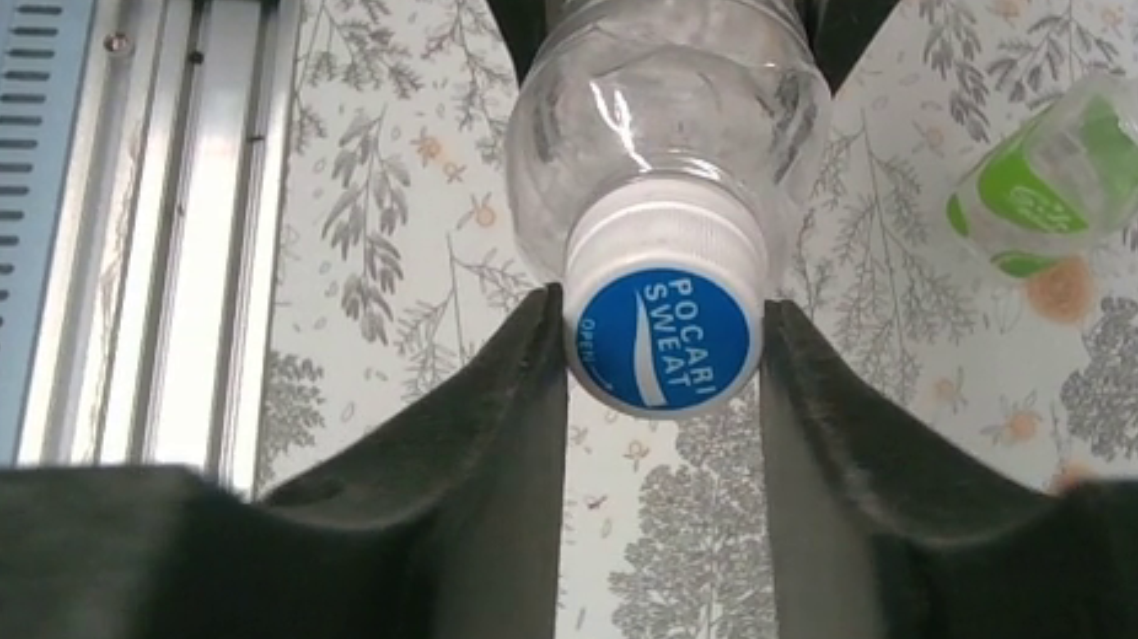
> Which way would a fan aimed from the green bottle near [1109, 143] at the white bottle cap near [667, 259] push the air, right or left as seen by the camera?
left
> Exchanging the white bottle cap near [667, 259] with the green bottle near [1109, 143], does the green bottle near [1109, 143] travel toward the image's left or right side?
left
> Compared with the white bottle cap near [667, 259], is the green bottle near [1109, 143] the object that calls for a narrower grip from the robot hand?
no
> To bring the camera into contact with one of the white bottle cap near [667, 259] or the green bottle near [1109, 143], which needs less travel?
the white bottle cap
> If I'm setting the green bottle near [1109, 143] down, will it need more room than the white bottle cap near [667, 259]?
yes
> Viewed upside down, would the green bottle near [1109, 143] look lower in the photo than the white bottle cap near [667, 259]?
yes
